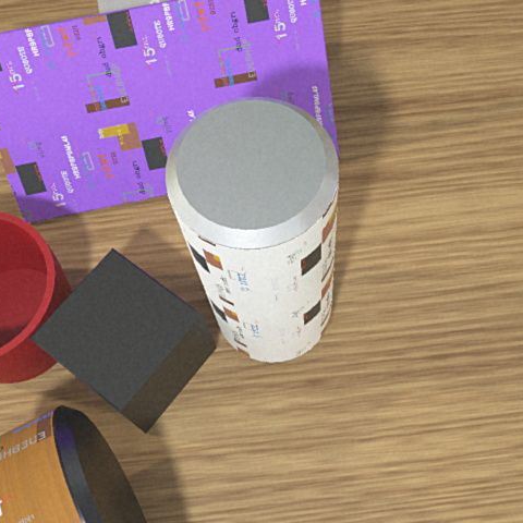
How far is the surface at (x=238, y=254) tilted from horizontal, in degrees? 90
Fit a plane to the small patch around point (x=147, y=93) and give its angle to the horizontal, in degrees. 55
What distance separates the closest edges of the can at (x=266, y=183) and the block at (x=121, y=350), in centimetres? 0.5
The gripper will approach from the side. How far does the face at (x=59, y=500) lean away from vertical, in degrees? 87
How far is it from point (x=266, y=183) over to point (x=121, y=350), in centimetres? 10.8
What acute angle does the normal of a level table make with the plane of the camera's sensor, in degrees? 67
